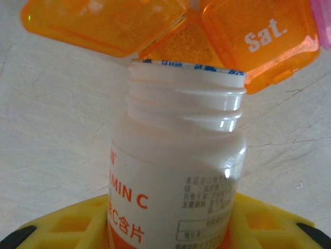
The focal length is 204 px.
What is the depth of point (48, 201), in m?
0.181
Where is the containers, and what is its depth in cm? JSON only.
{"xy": [181, 46], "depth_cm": 7.2}
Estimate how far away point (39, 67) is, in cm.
9.9
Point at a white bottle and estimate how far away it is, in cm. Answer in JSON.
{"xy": [176, 155], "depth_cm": 5.9}
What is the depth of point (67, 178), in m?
0.158
